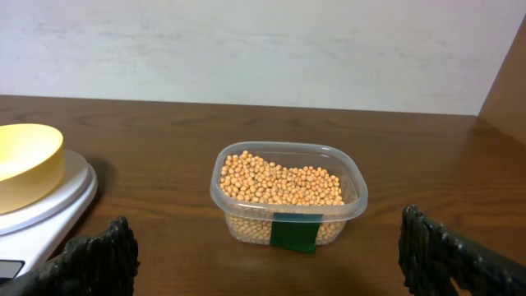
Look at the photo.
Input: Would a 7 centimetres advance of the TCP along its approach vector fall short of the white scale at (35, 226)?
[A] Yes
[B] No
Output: A
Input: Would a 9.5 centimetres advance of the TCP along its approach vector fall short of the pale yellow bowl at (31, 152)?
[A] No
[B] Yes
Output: B
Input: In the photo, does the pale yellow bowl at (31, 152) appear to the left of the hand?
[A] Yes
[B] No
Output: A
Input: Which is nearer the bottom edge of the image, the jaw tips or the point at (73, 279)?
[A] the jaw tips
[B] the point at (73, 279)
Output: B
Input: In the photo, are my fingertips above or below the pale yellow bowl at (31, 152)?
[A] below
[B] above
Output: A
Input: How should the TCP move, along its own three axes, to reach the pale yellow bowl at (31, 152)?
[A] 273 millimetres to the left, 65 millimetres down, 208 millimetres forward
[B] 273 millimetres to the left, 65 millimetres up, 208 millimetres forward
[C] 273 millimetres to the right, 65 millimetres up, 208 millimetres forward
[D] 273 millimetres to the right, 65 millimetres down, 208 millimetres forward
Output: A
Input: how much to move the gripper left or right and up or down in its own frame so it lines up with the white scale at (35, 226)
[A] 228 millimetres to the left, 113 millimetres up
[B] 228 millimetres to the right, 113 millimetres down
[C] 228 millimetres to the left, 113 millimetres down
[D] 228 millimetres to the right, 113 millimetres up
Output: C
